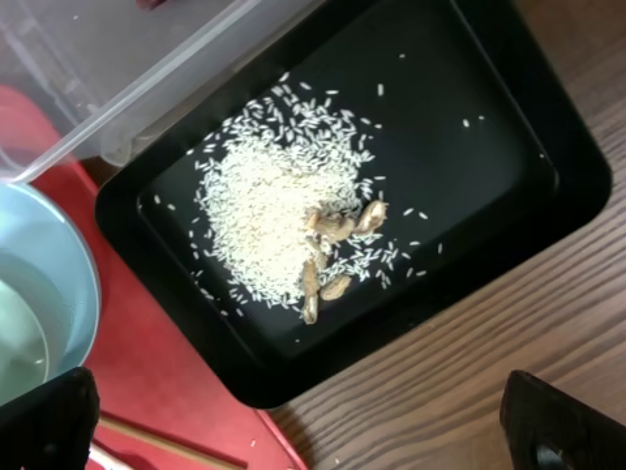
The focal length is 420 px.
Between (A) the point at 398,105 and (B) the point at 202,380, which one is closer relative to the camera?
(A) the point at 398,105

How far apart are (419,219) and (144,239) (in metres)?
0.192

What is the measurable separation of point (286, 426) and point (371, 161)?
21.8cm

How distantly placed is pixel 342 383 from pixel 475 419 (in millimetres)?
106

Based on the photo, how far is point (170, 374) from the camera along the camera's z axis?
33.0 centimetres

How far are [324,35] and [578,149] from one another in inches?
6.51

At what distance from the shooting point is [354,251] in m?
0.298

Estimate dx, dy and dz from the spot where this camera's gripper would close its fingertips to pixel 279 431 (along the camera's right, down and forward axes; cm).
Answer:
(-2.2, 11.6, 22.8)

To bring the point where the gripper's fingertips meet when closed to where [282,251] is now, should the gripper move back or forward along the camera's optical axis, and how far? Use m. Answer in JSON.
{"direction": "forward", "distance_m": 0.200}

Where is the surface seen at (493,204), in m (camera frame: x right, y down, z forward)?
(0.120, -0.020, 0.286)

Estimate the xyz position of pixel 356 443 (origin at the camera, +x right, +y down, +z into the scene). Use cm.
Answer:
(3.5, 16.6, 33.8)

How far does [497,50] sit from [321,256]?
0.167m

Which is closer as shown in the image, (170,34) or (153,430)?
(170,34)

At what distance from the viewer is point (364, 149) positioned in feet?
0.922

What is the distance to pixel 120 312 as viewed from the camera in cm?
31.9

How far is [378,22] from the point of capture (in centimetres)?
26.3

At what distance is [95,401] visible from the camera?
95mm

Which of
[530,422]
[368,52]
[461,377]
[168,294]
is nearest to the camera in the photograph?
[530,422]

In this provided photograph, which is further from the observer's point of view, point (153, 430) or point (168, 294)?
point (153, 430)

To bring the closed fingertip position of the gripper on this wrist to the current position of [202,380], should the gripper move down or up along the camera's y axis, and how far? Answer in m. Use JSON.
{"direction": "down", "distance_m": 0.080}

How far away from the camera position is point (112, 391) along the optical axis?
33.7cm

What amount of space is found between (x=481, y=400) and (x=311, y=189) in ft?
0.673

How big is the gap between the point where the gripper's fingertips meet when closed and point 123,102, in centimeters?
15.4

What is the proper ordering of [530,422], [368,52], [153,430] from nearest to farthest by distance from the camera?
1. [530,422]
2. [368,52]
3. [153,430]

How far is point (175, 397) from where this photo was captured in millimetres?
336

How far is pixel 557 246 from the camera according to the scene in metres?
0.293

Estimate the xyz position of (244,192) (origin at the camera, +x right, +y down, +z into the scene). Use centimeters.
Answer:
(-4.7, -2.9, 29.0)
